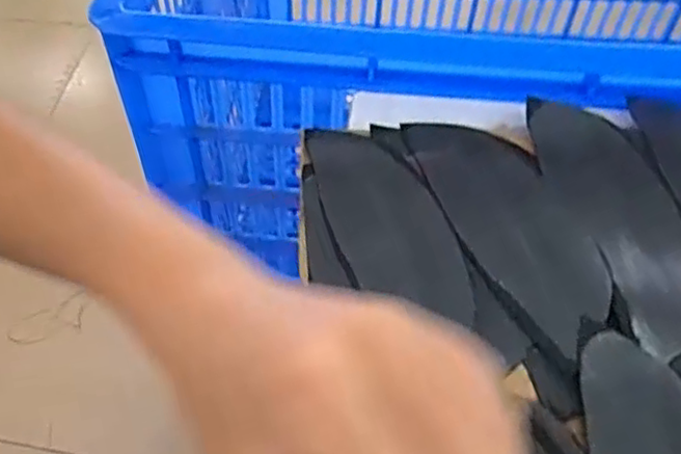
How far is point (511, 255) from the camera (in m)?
0.30
